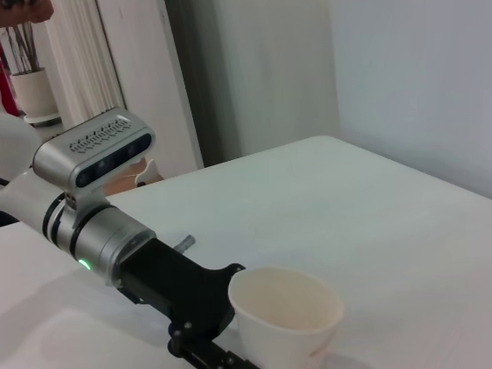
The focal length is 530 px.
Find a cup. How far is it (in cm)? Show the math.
Location: (288, 311)
Edges: (239, 332), (334, 332)
Size in the image = 334 - 239 = 95 px
Physical size ~ 6.4 cm
Distance from the camera = focal length * physical size / size in the image = 530 * 6.4 / 95 = 35.7 cm
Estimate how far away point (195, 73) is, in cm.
193.5
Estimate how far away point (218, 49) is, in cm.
165.9
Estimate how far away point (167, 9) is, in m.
1.836
